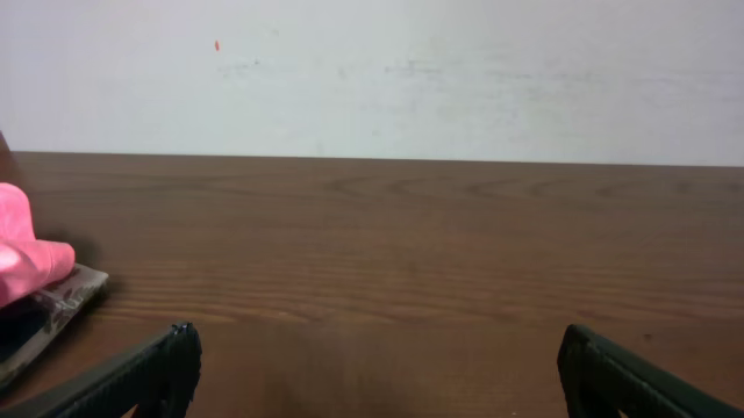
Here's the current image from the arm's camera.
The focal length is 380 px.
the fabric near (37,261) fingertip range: 243 millimeters
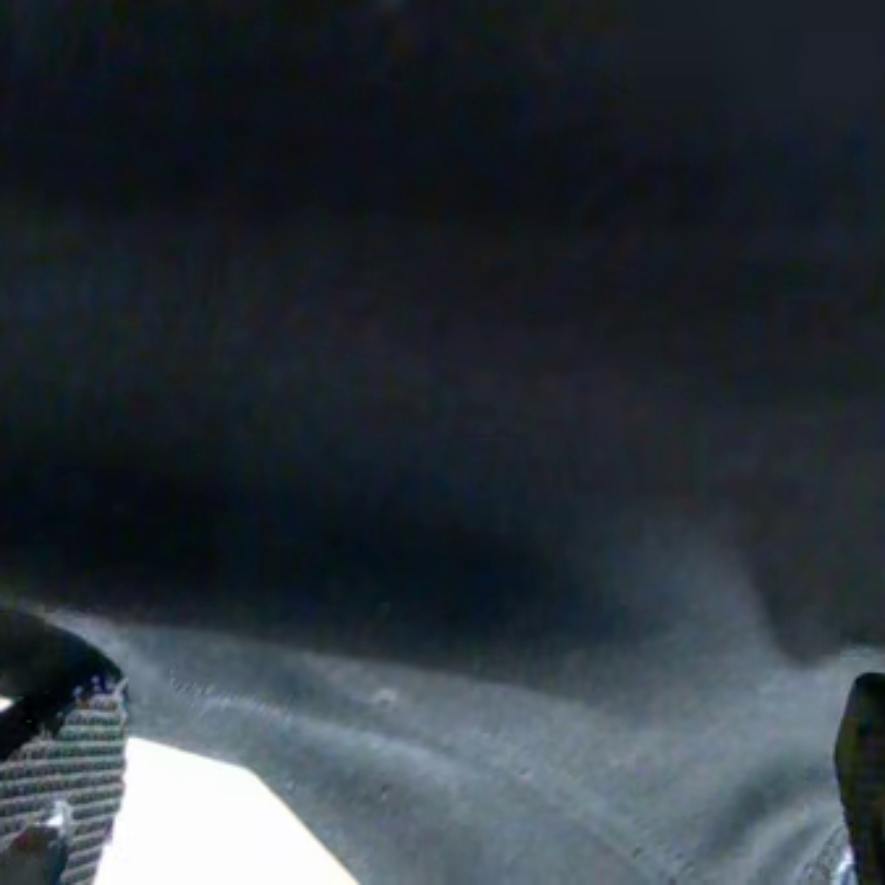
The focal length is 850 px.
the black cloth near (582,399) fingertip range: 43 millimeters
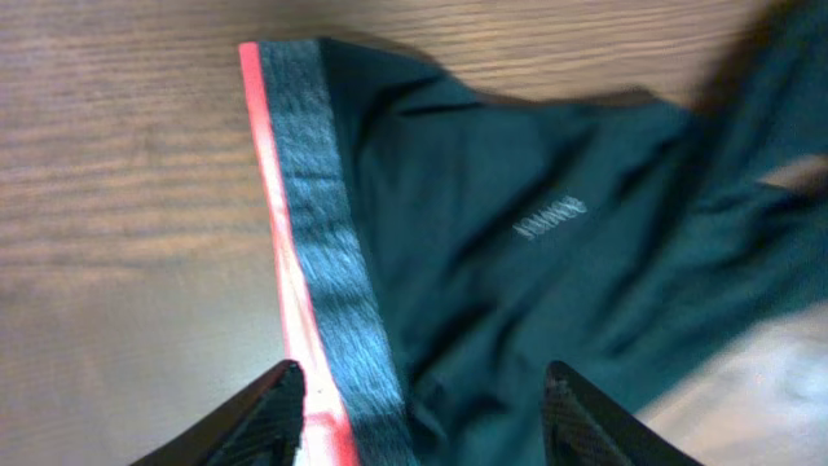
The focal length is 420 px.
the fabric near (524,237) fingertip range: 211 millimeters
